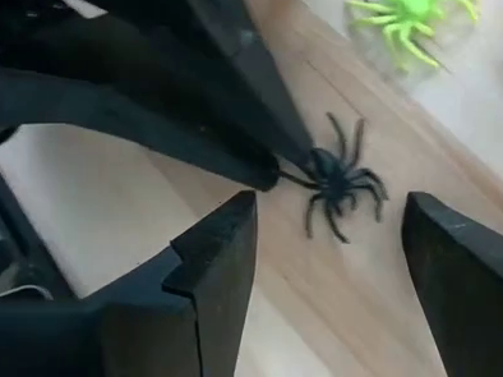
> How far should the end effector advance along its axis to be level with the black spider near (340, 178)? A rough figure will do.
Approximately 1 cm.
